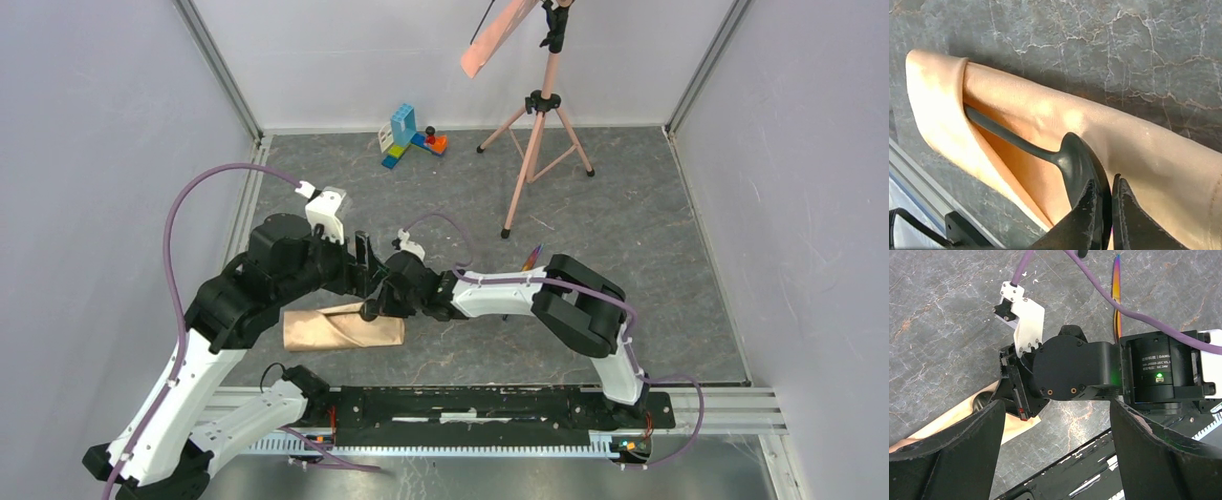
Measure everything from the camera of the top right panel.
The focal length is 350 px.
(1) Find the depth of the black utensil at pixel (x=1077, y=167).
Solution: 15.1 centimeters
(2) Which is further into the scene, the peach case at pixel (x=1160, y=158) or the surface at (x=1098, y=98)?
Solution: the surface at (x=1098, y=98)
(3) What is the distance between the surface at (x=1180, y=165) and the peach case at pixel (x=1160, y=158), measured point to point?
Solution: 0.9 centimeters
